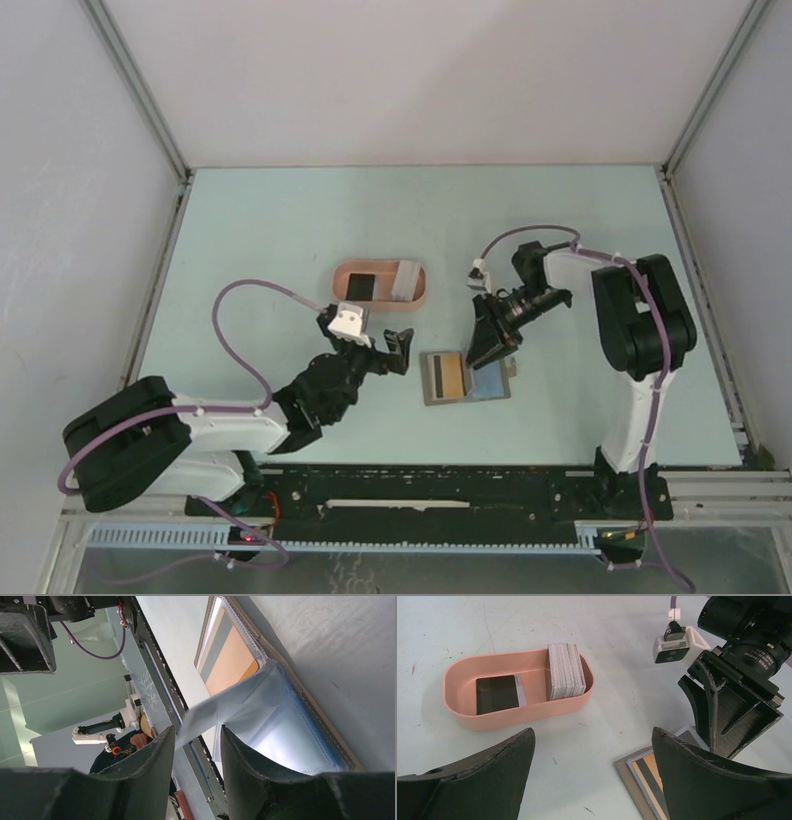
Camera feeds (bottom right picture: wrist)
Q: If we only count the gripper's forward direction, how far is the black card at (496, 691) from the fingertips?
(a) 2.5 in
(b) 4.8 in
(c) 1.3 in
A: (b)
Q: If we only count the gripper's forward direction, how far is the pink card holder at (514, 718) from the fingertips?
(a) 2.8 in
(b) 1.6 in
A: (a)
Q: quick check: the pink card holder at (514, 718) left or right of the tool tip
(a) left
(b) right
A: (a)
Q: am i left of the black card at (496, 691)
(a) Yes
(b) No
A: (b)
